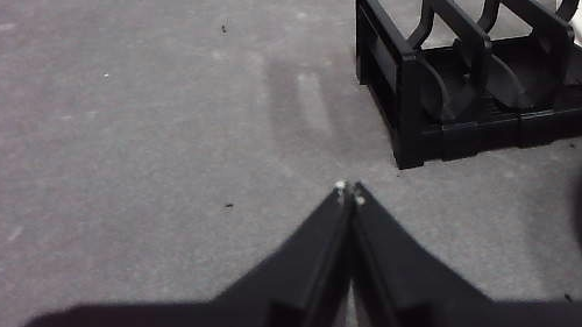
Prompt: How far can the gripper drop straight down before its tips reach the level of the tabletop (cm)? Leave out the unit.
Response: 11.9

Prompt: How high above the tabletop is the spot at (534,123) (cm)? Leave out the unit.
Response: 1.8

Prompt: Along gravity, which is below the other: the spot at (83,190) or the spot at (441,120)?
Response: spot at (83,190)

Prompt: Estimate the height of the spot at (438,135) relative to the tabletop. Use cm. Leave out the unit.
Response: 2.0

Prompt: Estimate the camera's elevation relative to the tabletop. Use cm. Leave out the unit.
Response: 21.2

